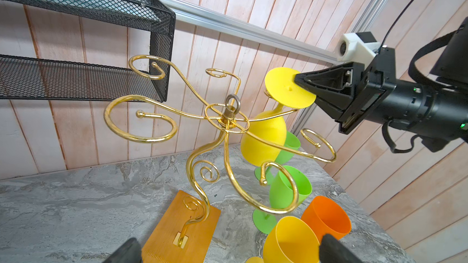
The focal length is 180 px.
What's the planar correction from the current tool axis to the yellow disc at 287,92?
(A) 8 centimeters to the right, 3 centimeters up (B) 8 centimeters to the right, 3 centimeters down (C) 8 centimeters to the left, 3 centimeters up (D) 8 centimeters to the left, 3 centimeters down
A

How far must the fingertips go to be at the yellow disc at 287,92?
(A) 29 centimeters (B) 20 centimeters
B

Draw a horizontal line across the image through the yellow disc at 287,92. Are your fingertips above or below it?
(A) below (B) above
A

